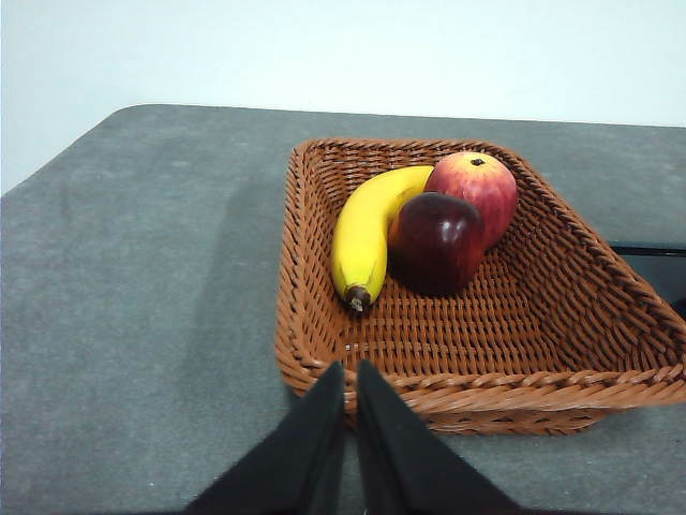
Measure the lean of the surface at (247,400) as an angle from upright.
about 90 deg

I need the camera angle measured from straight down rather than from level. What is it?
about 57 deg

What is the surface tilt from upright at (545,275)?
about 22 deg

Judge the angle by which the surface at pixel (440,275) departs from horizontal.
about 87 deg

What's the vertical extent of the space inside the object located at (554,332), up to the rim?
about 2.1in

